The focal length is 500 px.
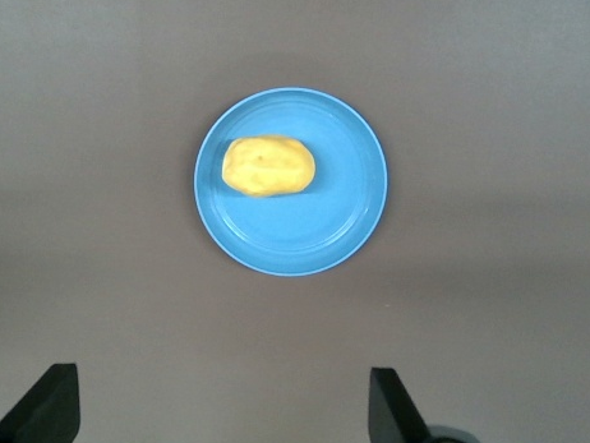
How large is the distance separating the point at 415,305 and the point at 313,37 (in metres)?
0.318

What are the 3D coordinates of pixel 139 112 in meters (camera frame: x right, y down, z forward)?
(-0.164, -0.115, 0.508)

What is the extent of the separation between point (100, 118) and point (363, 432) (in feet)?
1.581

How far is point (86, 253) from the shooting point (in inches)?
21.54

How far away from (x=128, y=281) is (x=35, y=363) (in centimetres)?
16.1

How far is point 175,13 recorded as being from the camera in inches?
19.01

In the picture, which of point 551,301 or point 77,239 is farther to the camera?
point 551,301

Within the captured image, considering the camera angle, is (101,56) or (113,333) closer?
(101,56)

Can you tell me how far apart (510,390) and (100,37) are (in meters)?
0.612

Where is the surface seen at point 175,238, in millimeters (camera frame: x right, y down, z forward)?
(-134, 18, 547)

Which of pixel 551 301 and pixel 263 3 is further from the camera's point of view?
pixel 551 301

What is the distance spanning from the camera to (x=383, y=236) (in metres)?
0.556

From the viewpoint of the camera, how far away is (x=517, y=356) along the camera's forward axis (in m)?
0.602

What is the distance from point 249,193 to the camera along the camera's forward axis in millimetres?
486

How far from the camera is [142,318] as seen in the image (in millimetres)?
571

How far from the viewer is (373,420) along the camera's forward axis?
14.7 centimetres

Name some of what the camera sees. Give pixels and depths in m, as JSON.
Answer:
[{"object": "plate", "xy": [335, 221], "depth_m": 0.545}, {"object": "potato", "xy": [267, 165], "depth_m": 0.471}]

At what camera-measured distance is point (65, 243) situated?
0.543 m
